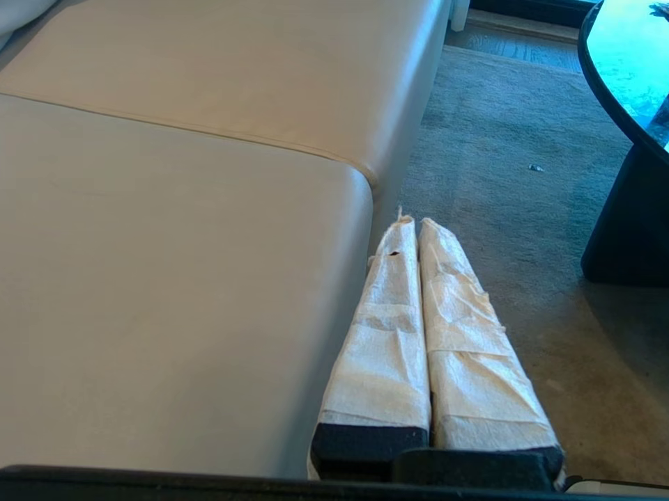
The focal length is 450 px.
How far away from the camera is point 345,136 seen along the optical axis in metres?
0.529

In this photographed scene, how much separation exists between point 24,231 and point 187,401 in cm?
22.5

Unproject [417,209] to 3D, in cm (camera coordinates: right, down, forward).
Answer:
(19.6, -9.7, 105.6)

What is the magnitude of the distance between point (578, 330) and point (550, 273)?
142 mm

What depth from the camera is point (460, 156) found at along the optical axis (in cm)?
119.4

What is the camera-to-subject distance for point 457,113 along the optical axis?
1325 millimetres

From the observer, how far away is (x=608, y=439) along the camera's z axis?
0.715 m

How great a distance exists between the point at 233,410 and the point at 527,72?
5.106 feet

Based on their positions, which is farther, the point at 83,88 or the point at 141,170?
the point at 83,88

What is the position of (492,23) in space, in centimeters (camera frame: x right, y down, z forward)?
(61.4, -88.5, 171.6)

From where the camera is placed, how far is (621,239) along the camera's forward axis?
31.70 inches

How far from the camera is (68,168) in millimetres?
469

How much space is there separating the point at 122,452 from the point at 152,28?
60.4 cm

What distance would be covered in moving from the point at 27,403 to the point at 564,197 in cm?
113.3

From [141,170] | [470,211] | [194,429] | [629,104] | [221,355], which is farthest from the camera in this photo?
[470,211]

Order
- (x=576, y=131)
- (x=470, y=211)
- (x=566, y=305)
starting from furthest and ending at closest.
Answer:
(x=576, y=131)
(x=470, y=211)
(x=566, y=305)

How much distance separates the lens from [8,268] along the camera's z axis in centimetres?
38.3

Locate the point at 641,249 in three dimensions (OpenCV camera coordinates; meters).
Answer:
(0.589, -0.002, 0.815)

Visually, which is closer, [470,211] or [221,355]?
[221,355]

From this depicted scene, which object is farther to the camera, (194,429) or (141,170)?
(141,170)

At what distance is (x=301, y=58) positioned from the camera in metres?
0.625

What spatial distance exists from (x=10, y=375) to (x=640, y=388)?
912 millimetres

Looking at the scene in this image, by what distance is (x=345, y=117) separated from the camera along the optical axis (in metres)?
0.549
